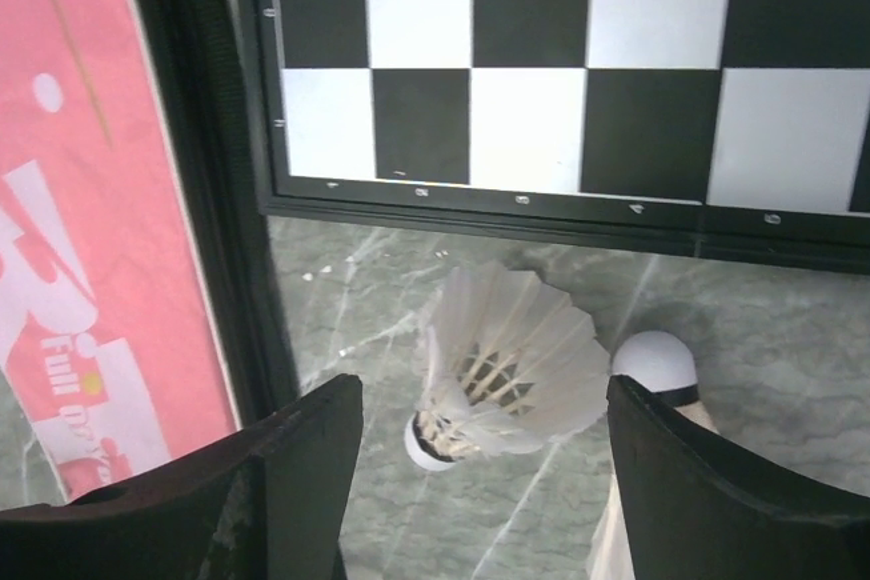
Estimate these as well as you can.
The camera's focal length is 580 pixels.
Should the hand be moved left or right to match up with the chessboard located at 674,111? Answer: Right.
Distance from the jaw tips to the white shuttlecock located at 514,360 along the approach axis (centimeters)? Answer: 3.1 centimetres.
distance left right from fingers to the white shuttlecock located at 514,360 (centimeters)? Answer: 0.9 centimetres right.
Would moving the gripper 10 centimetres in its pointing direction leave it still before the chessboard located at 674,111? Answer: No.
